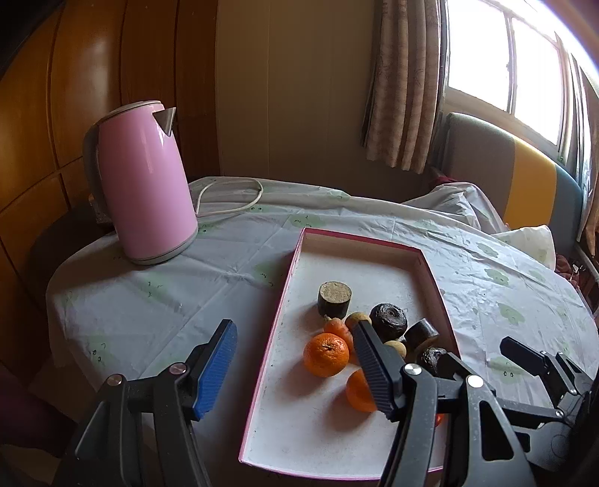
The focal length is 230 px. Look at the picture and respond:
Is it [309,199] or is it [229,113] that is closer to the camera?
[309,199]

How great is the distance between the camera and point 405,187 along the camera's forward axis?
46.04 inches

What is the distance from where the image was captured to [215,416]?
0.512ft

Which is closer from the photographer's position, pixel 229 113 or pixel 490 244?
pixel 490 244

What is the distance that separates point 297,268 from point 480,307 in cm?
29.1

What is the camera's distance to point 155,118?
0.717 feet

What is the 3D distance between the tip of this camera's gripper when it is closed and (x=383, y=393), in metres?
0.070

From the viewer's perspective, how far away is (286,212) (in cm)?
43.0

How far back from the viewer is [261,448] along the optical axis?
135mm

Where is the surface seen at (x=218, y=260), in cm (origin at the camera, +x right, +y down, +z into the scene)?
(-11.1, -0.2, 32.1)

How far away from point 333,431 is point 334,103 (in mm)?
1395

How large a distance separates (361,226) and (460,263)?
206mm

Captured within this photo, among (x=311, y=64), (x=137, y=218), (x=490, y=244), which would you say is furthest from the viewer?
(x=311, y=64)

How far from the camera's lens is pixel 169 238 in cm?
30.8

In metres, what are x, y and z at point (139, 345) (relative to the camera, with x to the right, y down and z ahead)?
(-0.171, 0.093, 0.199)

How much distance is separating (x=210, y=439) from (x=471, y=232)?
62.1cm

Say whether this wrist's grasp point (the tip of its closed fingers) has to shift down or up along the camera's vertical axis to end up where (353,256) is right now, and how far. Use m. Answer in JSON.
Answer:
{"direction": "up", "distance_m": 0.043}

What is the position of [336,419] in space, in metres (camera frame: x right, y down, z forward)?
(0.035, 0.132, 0.157)

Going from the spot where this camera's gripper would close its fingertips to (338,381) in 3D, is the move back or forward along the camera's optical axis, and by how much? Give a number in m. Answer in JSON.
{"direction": "forward", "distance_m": 0.055}

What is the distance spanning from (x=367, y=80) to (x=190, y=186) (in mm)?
1082

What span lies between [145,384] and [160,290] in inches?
9.23

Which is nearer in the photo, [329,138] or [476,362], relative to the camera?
[476,362]

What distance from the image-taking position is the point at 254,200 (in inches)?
16.82

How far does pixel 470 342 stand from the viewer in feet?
0.712

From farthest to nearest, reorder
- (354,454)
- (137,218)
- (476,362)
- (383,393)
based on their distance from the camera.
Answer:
(137,218)
(476,362)
(354,454)
(383,393)

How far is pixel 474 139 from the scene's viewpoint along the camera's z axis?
71.8 cm

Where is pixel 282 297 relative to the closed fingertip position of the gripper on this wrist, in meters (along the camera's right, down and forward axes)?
(-0.011, 0.001, 0.099)
